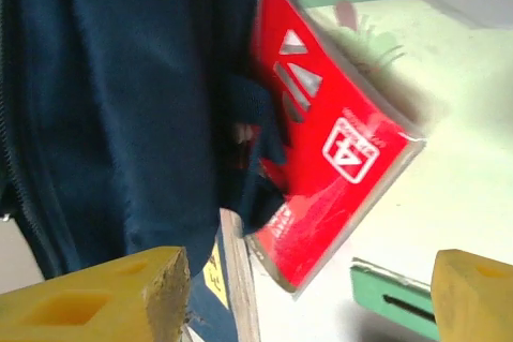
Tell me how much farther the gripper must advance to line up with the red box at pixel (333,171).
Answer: 0.061m
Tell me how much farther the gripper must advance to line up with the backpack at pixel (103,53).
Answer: 0.058m
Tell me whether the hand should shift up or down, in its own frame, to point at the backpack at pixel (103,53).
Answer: up
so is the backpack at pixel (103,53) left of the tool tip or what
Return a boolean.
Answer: true
